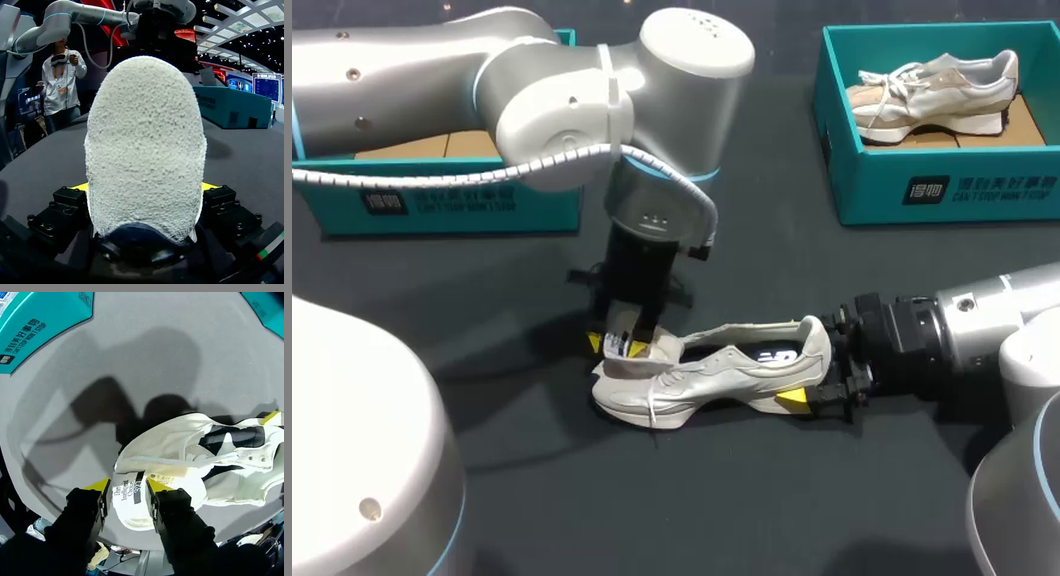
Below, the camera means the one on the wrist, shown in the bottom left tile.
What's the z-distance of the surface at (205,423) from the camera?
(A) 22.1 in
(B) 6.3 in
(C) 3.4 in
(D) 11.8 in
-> B
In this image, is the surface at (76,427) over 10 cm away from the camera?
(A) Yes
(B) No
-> A
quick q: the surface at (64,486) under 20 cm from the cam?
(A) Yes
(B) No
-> B
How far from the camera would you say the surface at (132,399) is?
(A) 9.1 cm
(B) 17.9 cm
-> B
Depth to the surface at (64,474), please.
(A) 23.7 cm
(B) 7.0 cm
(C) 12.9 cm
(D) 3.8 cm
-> A
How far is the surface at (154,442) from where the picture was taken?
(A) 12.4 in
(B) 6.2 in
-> B
